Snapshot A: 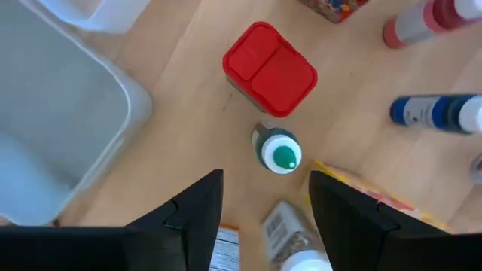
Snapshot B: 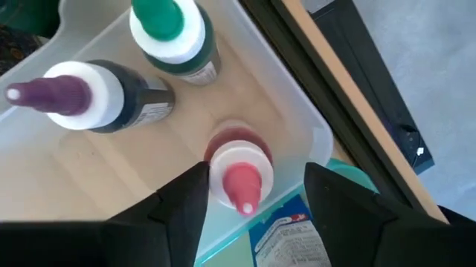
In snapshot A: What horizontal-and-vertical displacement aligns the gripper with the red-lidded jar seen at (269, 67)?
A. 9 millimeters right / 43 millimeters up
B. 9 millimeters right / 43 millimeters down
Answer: A. 9 millimeters right / 43 millimeters up
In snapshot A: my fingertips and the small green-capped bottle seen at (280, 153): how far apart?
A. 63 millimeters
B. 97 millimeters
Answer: A. 63 millimeters
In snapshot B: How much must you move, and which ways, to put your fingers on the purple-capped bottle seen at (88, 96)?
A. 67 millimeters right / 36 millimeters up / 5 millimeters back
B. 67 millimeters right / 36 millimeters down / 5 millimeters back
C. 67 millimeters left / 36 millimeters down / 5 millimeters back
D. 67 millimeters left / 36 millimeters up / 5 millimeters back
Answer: D. 67 millimeters left / 36 millimeters up / 5 millimeters back
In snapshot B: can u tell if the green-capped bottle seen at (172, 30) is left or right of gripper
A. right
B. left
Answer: B. left
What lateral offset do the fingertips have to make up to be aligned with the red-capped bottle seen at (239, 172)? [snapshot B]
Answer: 9 millimeters left.
